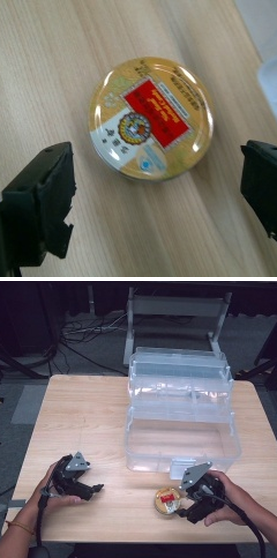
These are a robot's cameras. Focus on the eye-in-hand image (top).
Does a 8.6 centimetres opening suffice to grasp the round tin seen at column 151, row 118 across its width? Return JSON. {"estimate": true}
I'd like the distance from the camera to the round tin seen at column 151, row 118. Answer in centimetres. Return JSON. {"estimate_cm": 13.6}
